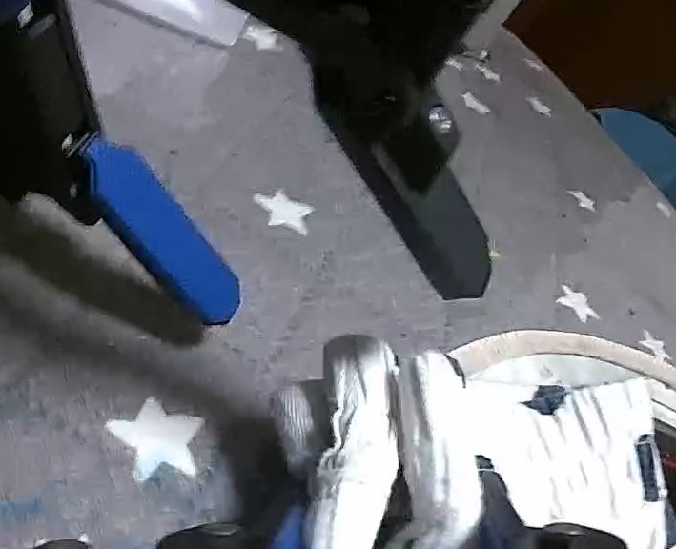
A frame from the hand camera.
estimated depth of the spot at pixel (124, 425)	17.1 centimeters
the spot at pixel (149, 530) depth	15.3 centimeters
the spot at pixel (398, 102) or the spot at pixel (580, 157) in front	The spot at pixel (398, 102)
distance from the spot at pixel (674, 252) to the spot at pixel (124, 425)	46.4 centimeters
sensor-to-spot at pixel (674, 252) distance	50.8 centimeters
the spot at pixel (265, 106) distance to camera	32.6 centimeters
